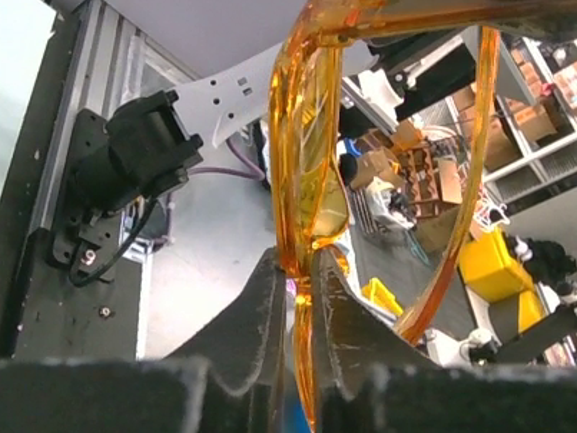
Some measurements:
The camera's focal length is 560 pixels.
From the viewpoint of this photo, the spot at (278, 294) is 11 cm away.
From the viewpoint of this photo, the spot at (3, 49) is 59 cm away.
From the viewpoint of this photo, the spot at (92, 40) is 71 cm away.
From the viewpoint of this photo, the spot at (526, 26) is 9 cm away.
From the viewpoint of this photo, the spot at (491, 195) is 415 cm away.
From the viewpoint of this photo, the spot at (68, 303) is 52 cm away.
The spot at (395, 187) appears at a camera distance of 354 cm.
From the spot at (526, 26) to the spot at (92, 40) it is 71 cm.
